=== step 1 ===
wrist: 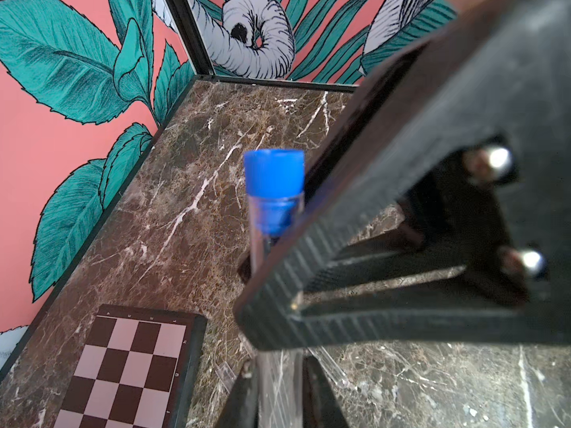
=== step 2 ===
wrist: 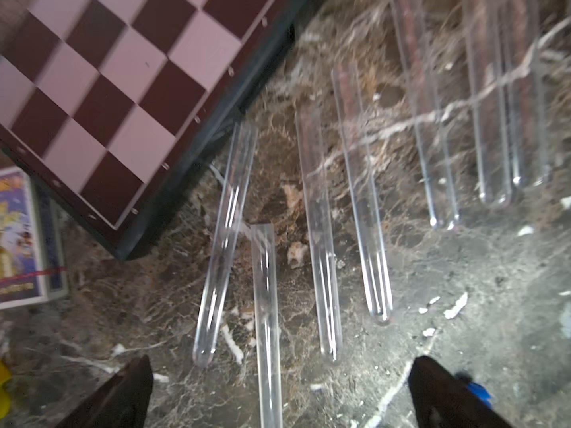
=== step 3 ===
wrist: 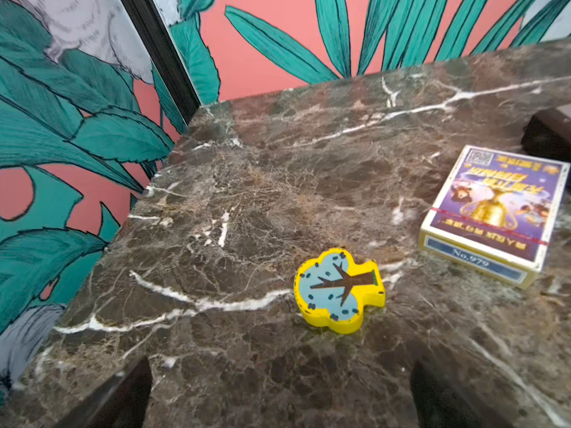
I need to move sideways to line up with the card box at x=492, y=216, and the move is 5 inches right.
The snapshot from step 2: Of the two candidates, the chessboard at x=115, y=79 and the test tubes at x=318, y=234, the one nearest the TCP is the test tubes.
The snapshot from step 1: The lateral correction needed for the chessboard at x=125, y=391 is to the left.
